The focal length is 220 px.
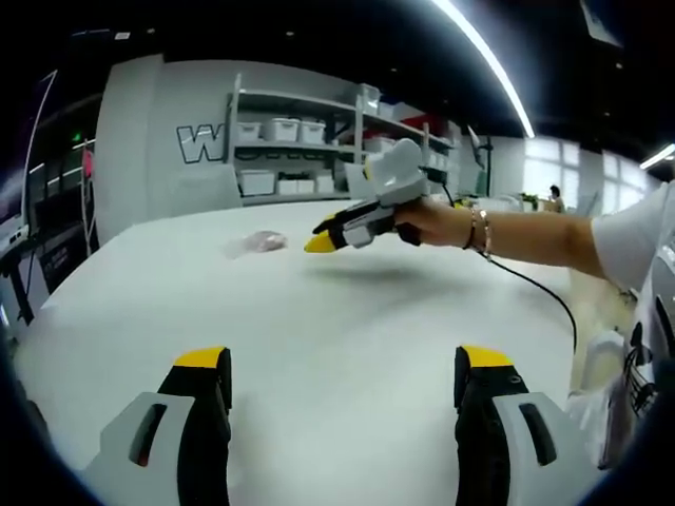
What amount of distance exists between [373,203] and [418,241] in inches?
3.65

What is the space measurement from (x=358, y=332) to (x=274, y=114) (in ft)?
10.00

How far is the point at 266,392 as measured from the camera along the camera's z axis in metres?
0.13

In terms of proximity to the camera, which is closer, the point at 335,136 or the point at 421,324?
the point at 421,324

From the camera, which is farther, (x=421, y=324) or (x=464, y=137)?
(x=464, y=137)

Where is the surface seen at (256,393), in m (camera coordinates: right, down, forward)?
(-0.062, 0.101, 0.130)

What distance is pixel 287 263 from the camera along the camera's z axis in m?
0.38

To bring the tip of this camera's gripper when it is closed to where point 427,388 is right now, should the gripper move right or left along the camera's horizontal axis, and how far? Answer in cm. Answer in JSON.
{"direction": "right", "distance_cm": 6.7}

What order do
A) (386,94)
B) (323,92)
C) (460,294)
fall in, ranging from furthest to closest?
(386,94), (323,92), (460,294)

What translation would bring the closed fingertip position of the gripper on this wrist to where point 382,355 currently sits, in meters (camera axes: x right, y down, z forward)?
(0.037, 0.037, 0.053)

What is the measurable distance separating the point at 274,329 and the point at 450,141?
578.3cm

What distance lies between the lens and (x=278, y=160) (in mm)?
2581

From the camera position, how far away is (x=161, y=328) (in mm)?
175

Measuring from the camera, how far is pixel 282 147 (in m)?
2.20

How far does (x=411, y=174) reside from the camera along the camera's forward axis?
0.27 meters

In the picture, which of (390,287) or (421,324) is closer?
(421,324)

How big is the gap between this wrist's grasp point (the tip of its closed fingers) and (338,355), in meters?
0.06

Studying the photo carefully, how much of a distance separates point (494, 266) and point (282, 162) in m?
2.75

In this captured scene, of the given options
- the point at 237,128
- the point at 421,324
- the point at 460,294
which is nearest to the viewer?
the point at 421,324

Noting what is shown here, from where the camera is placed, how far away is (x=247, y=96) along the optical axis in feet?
6.04

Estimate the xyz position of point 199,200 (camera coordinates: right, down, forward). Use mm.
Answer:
(-905, -340, 1185)

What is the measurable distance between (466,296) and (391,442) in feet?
0.76

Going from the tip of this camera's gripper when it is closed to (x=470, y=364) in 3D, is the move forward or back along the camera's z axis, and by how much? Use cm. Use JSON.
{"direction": "back", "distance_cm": 4.4}

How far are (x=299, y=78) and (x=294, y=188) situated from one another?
1900mm

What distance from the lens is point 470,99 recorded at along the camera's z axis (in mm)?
3370

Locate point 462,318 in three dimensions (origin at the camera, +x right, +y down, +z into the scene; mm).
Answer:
(139, 75, 223)

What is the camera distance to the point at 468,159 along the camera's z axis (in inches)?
186.13
